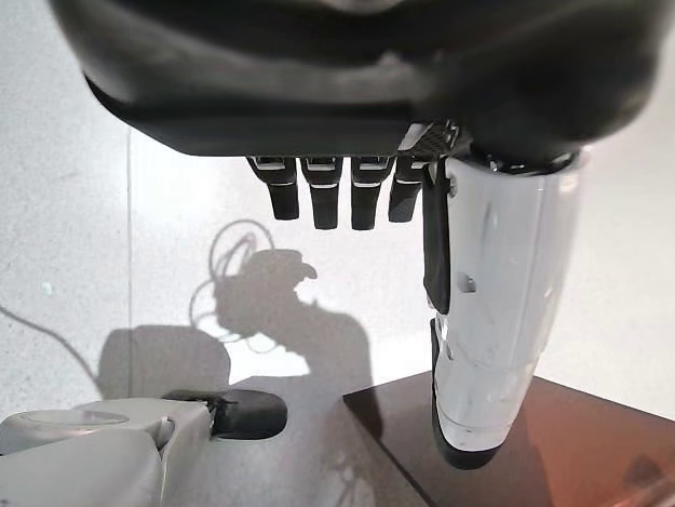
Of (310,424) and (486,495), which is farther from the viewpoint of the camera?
(310,424)

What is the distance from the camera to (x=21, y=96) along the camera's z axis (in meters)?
0.543

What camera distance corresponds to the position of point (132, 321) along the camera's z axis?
516 millimetres

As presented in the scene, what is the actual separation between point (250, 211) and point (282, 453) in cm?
37.7

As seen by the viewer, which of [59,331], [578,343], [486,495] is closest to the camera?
[486,495]

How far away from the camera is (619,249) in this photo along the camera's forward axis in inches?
29.23

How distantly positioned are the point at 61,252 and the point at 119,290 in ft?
0.318

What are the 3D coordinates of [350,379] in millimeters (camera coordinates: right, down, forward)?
(21, 204, 568)

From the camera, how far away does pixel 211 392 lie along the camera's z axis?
0.520m

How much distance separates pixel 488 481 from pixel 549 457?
2.66 inches

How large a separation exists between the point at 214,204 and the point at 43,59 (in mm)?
351

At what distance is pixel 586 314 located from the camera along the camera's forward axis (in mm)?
695

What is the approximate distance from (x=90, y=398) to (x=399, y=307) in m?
0.473

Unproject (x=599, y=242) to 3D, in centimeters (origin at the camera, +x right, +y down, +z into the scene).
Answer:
(56.1, -2.3, 73.3)

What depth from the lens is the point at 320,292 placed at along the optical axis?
584 millimetres

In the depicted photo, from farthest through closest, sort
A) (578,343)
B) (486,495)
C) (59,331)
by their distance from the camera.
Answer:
1. (578,343)
2. (59,331)
3. (486,495)

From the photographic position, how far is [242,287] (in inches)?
22.01

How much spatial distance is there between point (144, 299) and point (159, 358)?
8.8cm

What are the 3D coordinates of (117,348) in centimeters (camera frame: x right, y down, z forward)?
(-31.1, 13.4, 50.5)

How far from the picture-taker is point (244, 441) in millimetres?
516

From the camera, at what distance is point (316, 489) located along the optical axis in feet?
1.725

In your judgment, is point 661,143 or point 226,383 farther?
point 661,143

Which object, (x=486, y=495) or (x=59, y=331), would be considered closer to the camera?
(x=486, y=495)
